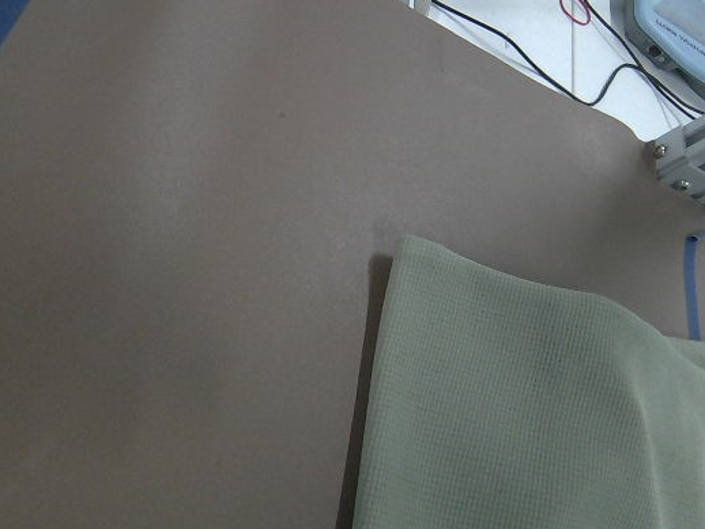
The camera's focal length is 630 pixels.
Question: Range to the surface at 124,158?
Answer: 24.9 cm

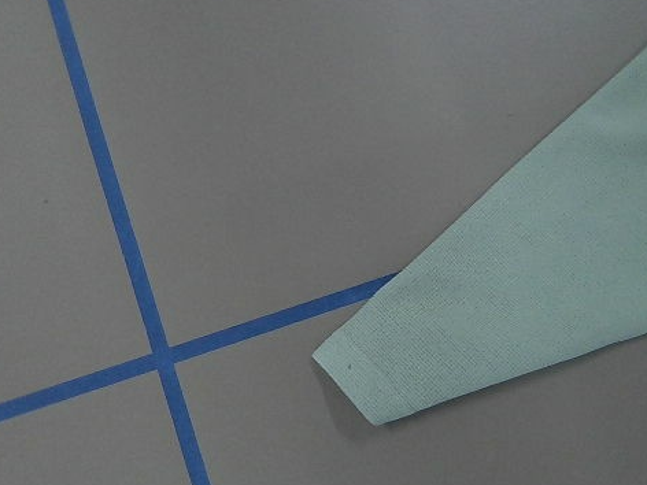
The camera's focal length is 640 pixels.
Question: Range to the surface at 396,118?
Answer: 41.2 cm

